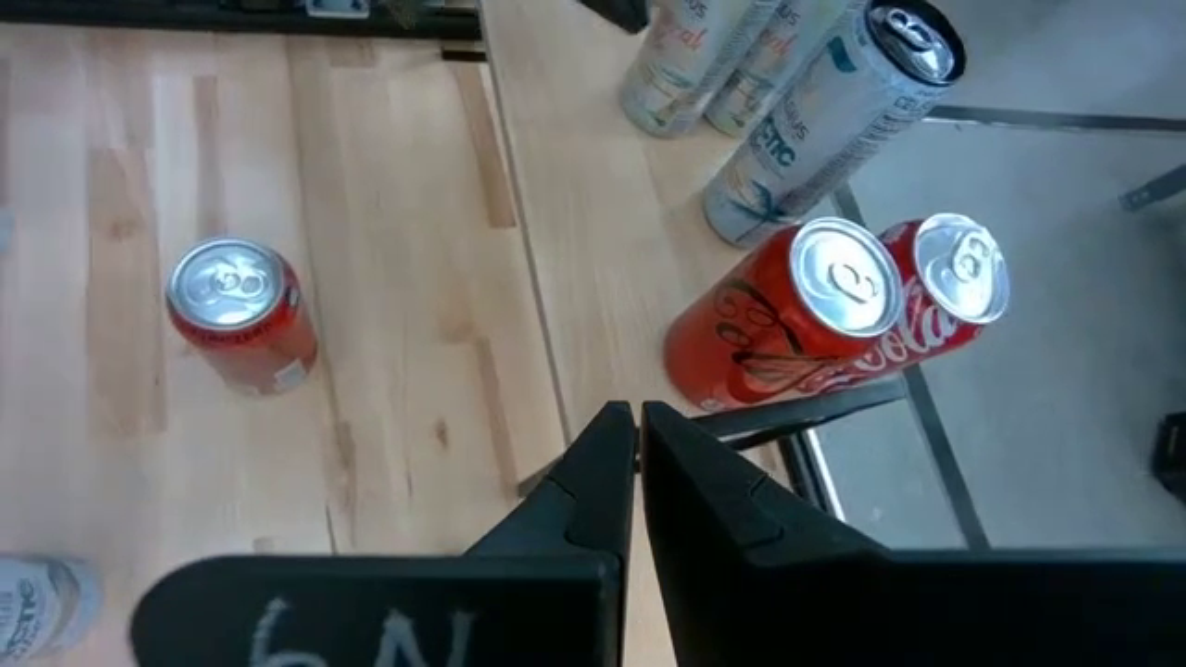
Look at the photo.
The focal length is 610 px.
The red canned beverage at pixel column 792, row 315 sits 0.241 m from the camera.
The span of the red canned beverage at pixel column 792, row 315 from edge to edge is 0.058 m.
Judging from the image, the red canned beverage at pixel column 792, row 315 is about 0.128 m long.
The image puts the silver can at pixel column 701, row 36 at a depth of 0.328 m.
